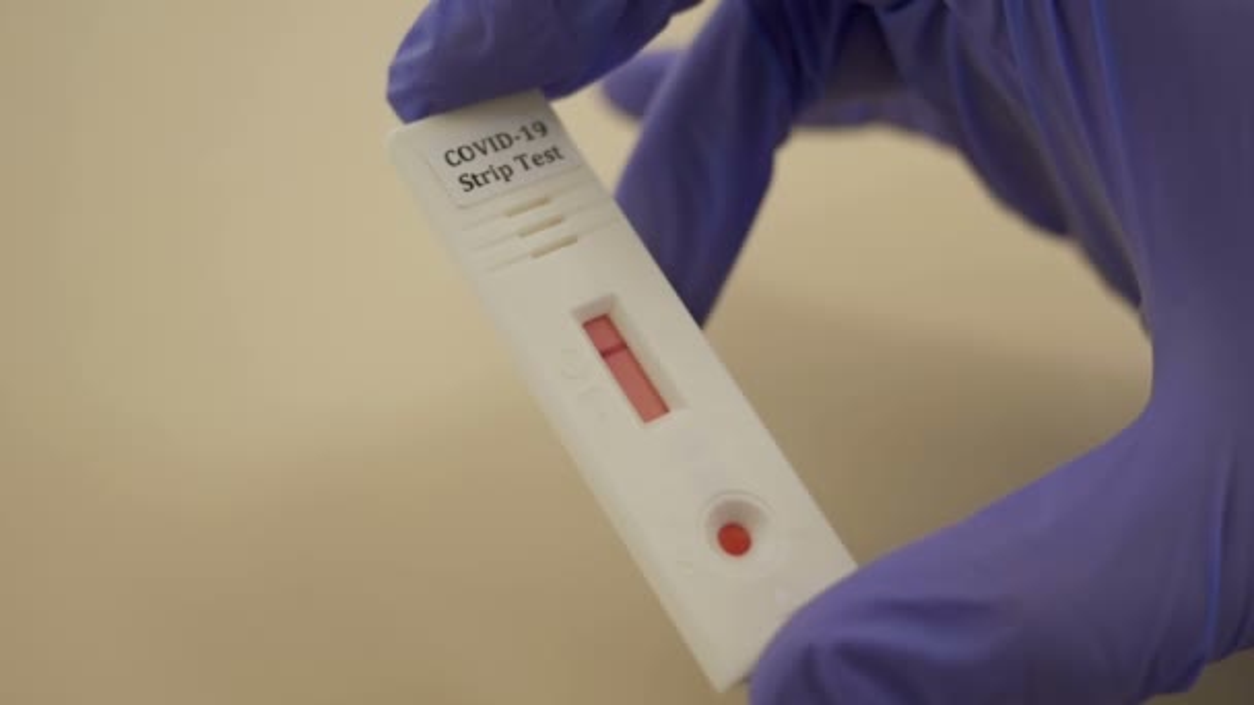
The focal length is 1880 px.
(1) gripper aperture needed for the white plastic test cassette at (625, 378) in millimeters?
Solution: 20 mm
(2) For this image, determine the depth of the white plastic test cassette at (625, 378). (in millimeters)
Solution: 210 mm
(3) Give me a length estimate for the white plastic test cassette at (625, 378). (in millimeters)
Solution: 67 mm
